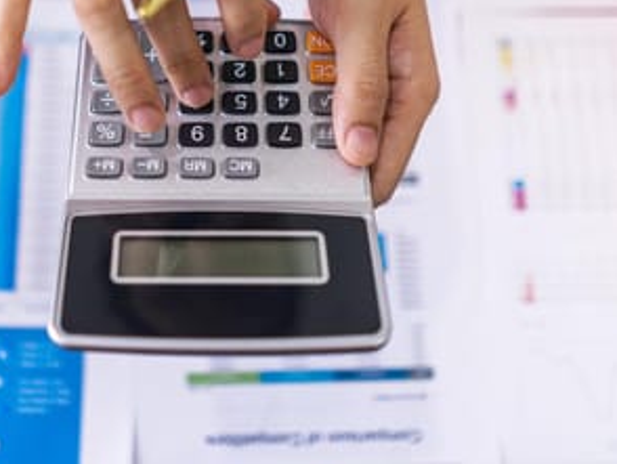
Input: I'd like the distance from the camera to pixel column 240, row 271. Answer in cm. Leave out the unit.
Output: 49.4
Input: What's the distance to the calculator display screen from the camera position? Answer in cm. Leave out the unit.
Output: 49.7
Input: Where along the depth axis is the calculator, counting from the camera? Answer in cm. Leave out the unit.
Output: 50.9
